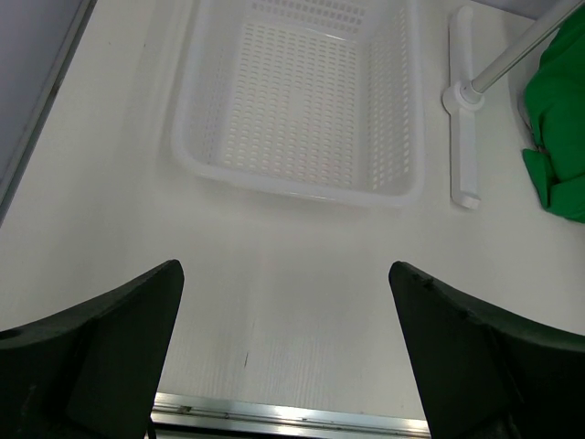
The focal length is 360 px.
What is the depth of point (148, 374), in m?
0.112
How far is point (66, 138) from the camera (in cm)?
41.7
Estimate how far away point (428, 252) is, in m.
0.471
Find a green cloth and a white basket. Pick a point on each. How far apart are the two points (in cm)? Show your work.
Green cloth: pixel (555, 91), depth ~ 53.0 cm
White basket: pixel (299, 104), depth ~ 49.5 cm
Difference across the image ~ 38.7 cm
Depth difference = 53.0 - 49.5 = 3.5 cm
Total distance = sqrt(difference across the image**2 + depth difference**2) = sqrt(38.7**2 + 3.5**2) = 38.9 cm
